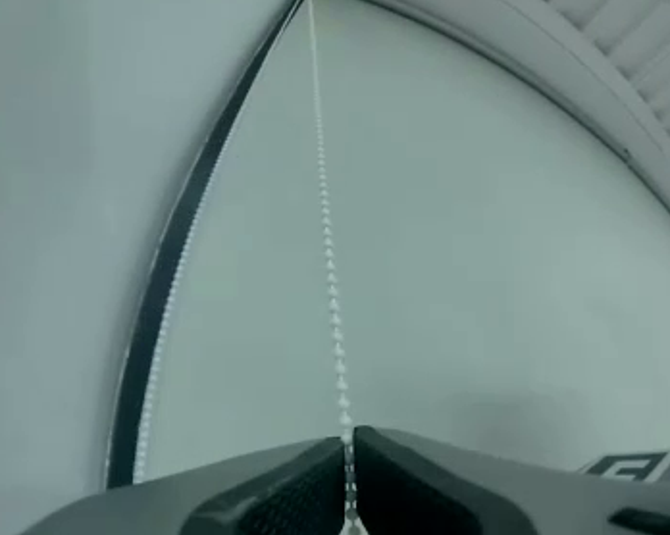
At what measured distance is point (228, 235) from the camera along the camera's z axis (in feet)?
0.790

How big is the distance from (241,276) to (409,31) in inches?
33.57

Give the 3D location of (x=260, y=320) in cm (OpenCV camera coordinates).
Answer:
(-5.7, 4.0, 21.5)

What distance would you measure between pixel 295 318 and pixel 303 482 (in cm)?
15.9

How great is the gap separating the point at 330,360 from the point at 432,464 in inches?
6.04

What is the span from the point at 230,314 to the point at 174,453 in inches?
4.16

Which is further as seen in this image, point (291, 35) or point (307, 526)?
point (291, 35)

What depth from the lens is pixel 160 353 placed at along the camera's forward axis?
0.603ft

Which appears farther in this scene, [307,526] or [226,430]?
[226,430]

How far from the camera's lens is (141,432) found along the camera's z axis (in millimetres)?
155

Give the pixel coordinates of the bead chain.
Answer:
(330,254)

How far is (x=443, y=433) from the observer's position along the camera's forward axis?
21.0 cm

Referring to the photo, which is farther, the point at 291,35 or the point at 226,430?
the point at 291,35

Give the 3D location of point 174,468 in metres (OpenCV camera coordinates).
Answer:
(-0.107, 0.130, 0.151)

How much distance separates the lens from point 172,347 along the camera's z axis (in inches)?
7.40

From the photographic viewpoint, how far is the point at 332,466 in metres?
0.082

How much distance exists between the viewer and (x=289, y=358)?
8.17 inches

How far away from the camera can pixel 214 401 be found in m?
0.179
